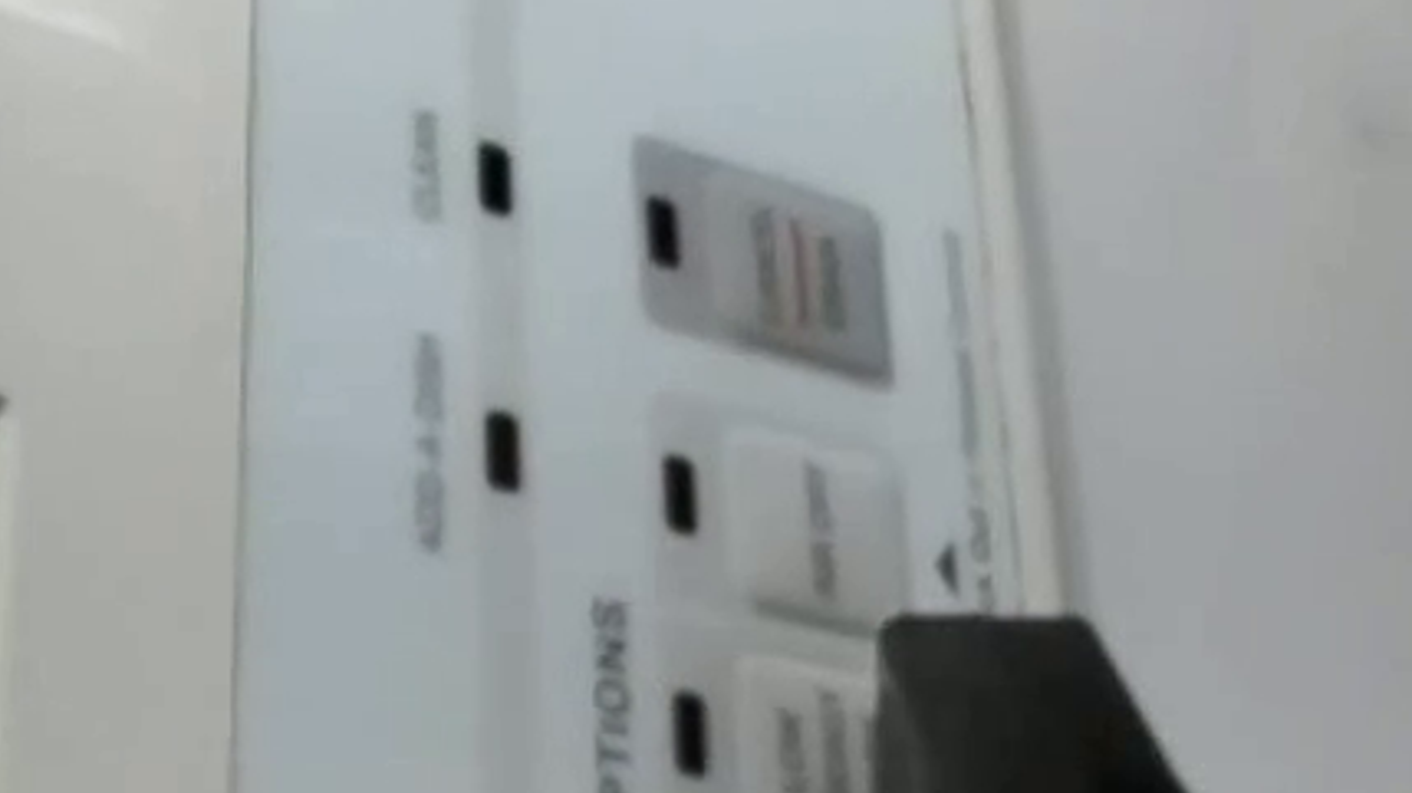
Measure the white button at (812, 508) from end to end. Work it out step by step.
Actual span ≈ 1.4 cm
Endpoints: (812, 445), (812, 620)
Span in the image = 620 - 445 = 175 px
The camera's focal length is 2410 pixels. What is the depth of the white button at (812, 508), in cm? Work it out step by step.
Depth = focal length * actual span / span in the image = 2410 * 1.4 / 175 = 19.3 cm
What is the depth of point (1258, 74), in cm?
28.3
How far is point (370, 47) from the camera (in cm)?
17.5
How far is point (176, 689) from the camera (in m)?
0.148
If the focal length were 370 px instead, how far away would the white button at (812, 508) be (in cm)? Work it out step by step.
Depth = focal length * actual span / span in the image = 370 * 1.4 / 175 = 3.0 cm
